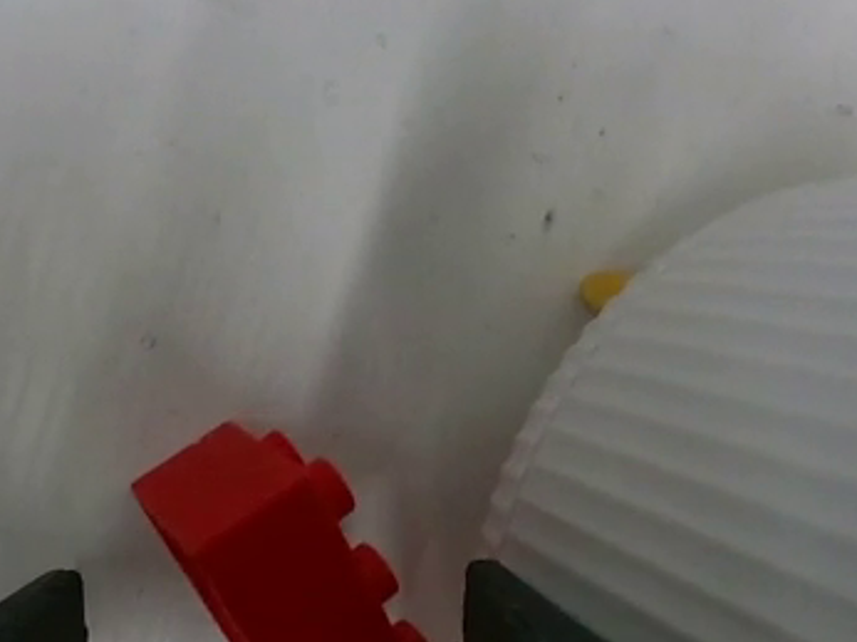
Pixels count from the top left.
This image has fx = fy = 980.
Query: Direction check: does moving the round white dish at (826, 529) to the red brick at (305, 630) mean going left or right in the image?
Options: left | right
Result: left
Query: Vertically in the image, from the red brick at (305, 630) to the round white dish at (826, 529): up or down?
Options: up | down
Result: up
